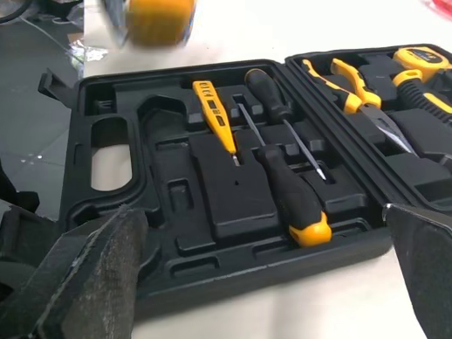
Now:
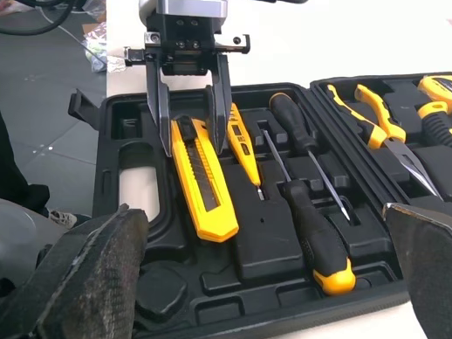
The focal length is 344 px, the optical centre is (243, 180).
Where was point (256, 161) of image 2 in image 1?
[231, 131]
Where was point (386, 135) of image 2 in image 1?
[362, 102]
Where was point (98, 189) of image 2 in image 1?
[70, 161]
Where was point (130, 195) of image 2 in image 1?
[106, 170]
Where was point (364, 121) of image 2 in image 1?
[339, 89]
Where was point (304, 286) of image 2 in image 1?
[281, 244]
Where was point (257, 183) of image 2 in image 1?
[233, 150]
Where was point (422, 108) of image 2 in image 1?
[397, 77]
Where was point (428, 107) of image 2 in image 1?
[403, 75]
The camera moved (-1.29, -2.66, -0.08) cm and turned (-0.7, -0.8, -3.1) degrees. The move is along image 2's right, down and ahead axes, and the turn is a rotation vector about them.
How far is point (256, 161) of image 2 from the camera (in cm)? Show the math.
In image 1: (231, 131)
Lens distortion: small
With the camera's turn undone = (231, 131) rotated by (0.7, 0.8, 3.1) degrees = (239, 126)
Parallax in y = 126 - 161 = -35 px
Pixels from centre = 126 - 180 = -54 px
Depth = (focal length · move down - pixels from centre · move ahead) / parallax = (344 · (-2.66) - (-54) · (-0.08)) / (-35) = (-915.04 - 4.32) / (-35) = -919.36 / (-35) = 26.3 cm
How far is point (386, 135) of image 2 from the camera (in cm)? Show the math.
In image 1: (362, 102)
Lens distortion: small
With the camera's turn undone = (362, 102) rotated by (0.7, 0.8, 3.1) degrees = (372, 104)
Parallax in y = 104 - 135 = -31 px
Pixels from centre = 104 - 180 = -76 px
Depth = (focal length · move down - pixels from centre · move ahead) / parallax = (344 · (-2.66) - (-76) · (-0.08)) / (-31) = (-915.04 - 6.08) / (-31) = -921.12 / (-31) = 29.7 cm
